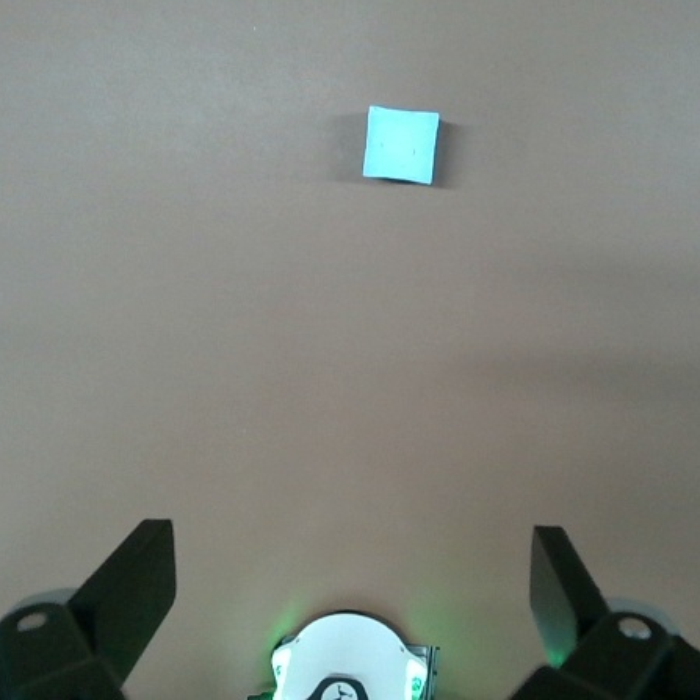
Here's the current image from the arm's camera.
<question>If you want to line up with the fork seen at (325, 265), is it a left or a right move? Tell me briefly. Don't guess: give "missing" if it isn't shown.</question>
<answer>missing</answer>
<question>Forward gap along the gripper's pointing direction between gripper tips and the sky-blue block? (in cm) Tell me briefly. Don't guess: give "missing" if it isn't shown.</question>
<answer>Looks like 37.8 cm.</answer>
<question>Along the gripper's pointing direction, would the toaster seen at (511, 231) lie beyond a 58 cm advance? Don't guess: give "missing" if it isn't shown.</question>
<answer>missing</answer>
